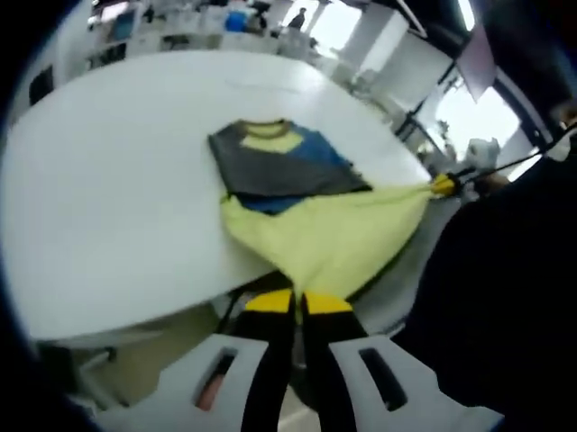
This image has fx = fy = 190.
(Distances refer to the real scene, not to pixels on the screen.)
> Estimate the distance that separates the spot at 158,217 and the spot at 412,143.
The actual distance between the spot at 158,217 and the spot at 412,143 is close to 316.8 centimetres.
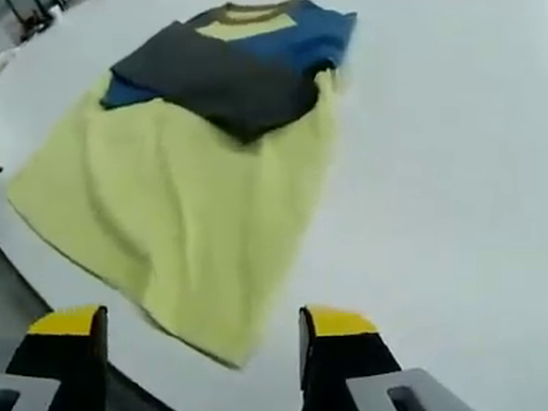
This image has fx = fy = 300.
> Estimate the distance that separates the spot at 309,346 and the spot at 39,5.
The actual distance between the spot at 309,346 and the spot at 39,5 is close to 679.4 centimetres.
